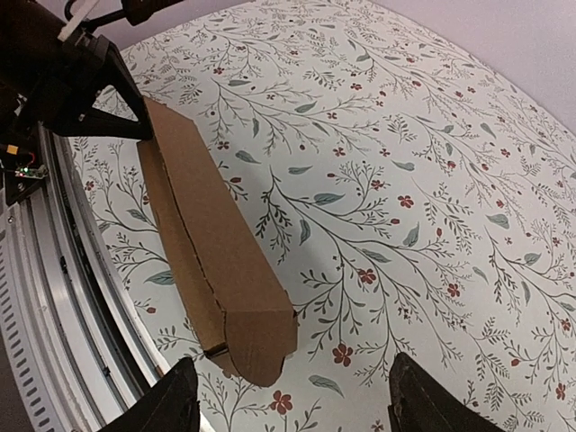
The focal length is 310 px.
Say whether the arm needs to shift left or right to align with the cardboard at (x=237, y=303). Left
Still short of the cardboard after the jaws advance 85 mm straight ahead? No
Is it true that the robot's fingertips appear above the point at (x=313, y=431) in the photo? Yes
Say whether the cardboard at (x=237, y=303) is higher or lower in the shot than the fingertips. Higher
